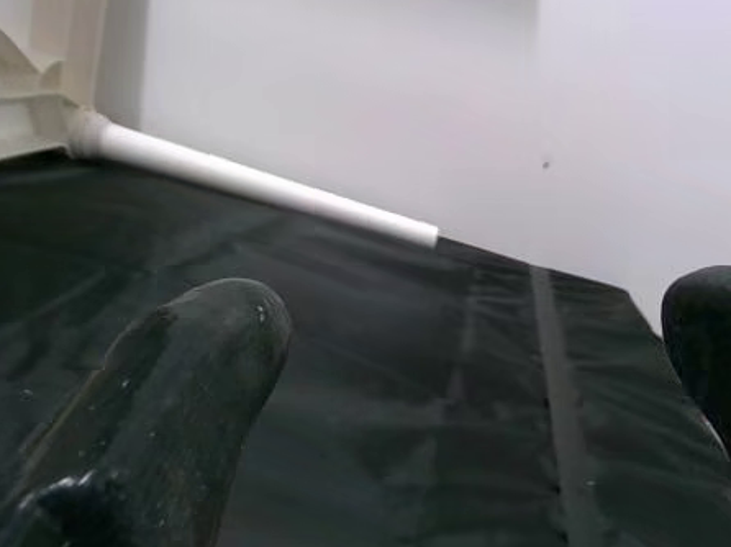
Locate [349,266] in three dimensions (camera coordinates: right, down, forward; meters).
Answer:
(-0.013, -0.006, 0.568)

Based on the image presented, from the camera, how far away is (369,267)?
1.891ft

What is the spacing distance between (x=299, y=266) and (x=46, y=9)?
337 millimetres

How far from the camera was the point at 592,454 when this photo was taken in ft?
1.235

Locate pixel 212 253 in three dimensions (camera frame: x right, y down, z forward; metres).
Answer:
(-0.115, -0.016, 0.510)

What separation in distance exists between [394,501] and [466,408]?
105 mm

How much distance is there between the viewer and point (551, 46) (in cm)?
65.9

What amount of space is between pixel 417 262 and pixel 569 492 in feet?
1.051

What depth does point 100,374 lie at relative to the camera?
7.2cm

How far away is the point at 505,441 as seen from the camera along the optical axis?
36.7 cm

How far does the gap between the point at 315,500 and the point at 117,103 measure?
62.4 cm

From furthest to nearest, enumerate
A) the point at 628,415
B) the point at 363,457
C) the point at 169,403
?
the point at 628,415 > the point at 363,457 > the point at 169,403

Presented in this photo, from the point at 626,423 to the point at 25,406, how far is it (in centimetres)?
34.1

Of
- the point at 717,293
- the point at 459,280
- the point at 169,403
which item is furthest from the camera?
the point at 459,280

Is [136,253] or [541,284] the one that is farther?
[541,284]

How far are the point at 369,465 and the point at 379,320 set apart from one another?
0.167 m

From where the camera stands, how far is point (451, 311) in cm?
52.5

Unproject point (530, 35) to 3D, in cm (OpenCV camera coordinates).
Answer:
(17.0, -24.6, 65.9)

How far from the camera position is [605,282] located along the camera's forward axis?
72.7 centimetres

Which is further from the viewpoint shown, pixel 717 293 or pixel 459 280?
pixel 459 280

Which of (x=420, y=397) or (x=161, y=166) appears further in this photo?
(x=161, y=166)

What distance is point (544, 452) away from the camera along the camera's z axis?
36.6cm

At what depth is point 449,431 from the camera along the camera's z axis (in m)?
0.363
